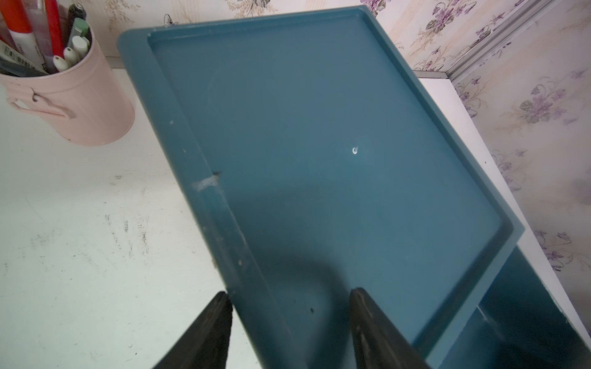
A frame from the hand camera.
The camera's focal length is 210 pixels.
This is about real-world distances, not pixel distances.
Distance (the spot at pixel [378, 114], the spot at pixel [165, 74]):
13.0 cm
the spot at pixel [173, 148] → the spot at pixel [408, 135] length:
14.8 cm
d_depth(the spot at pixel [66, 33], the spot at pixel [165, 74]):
11.2 cm
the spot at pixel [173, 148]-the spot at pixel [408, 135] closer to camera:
The spot at pixel [173, 148]
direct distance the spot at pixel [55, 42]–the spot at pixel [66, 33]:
1.8 cm
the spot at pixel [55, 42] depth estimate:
20.5 cm
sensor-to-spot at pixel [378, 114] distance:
14.5 cm
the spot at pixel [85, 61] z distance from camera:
20.3 cm
